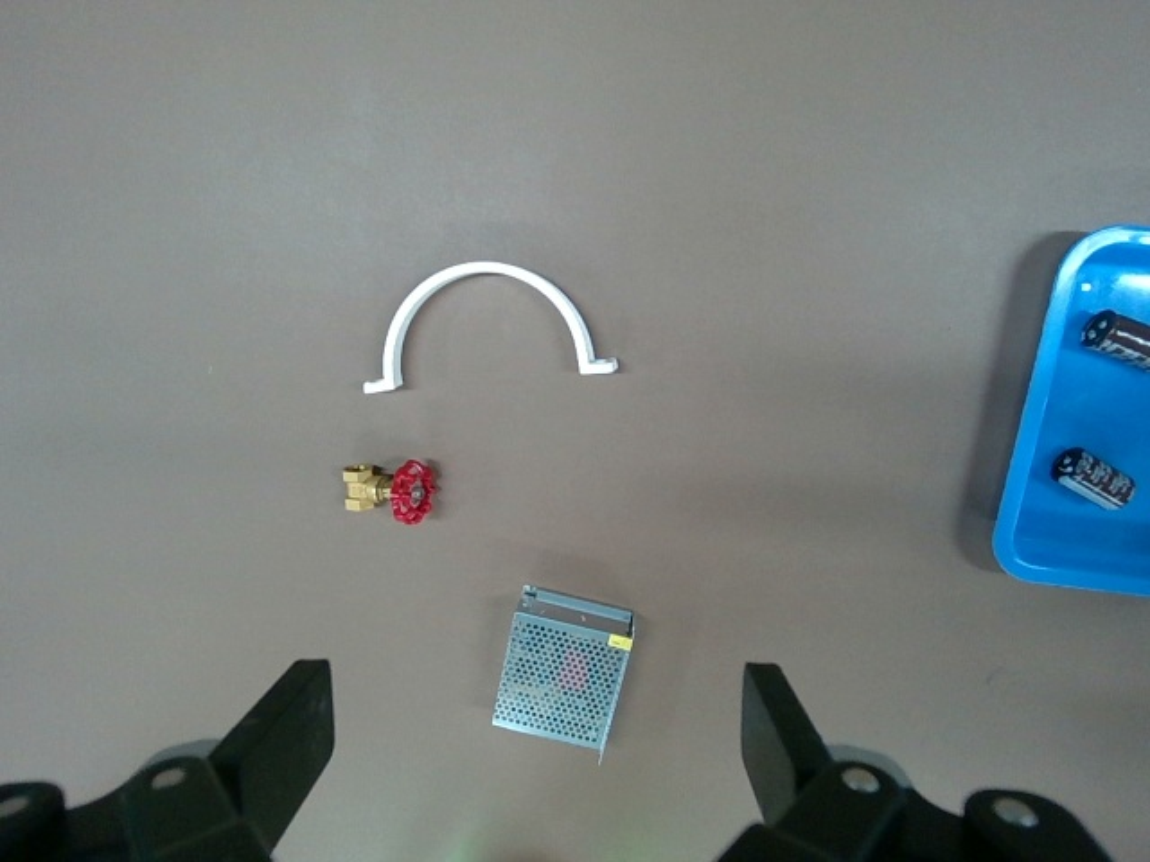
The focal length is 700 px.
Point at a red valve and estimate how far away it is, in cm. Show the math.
Location: (414, 485)
Edge pixels: (413, 460), (413, 523)
Size in pixels = 523 − 460 = 63 px
Actual size ≈ 5.0 cm
Depth = focal length × actual size ÷ size in pixels = 700 × 5.0 ÷ 63 = 55.6 cm
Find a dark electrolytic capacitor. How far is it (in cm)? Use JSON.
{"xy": [1080, 471], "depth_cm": 50.8}
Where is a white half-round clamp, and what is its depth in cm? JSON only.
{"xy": [392, 349], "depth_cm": 53.9}
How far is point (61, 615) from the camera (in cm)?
64.4
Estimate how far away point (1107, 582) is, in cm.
51.8
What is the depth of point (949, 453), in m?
0.542
